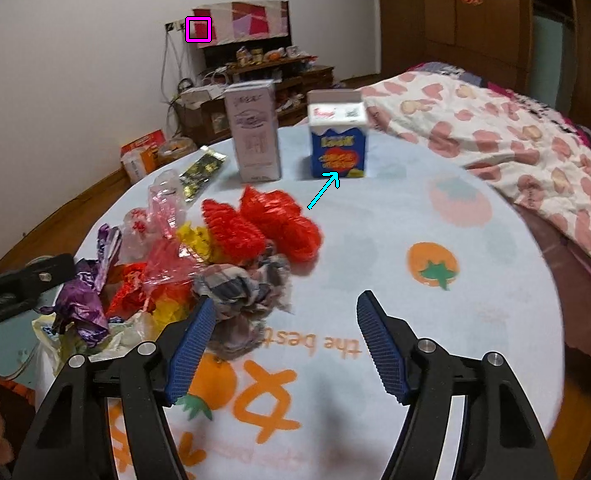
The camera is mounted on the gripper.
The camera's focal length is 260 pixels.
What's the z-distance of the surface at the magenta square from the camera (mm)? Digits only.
1312
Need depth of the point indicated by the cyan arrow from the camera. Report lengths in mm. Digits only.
333
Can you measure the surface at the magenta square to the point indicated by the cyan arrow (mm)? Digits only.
1888
